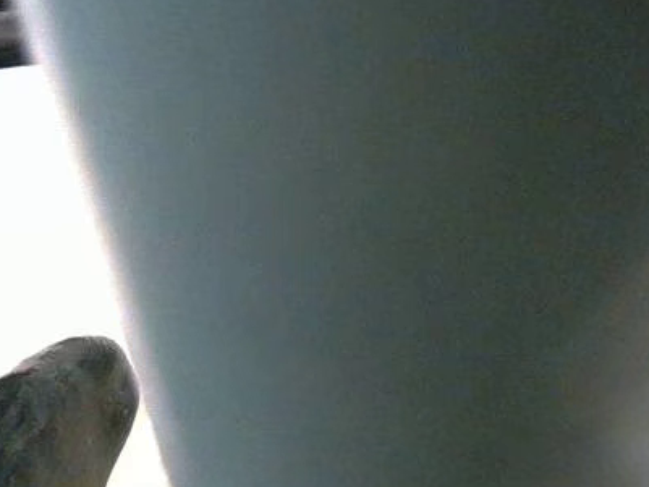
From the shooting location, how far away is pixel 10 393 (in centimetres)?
7.2

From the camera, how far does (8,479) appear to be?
2.37 inches

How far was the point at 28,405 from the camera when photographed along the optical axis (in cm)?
6.6

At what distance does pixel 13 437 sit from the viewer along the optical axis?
60 mm
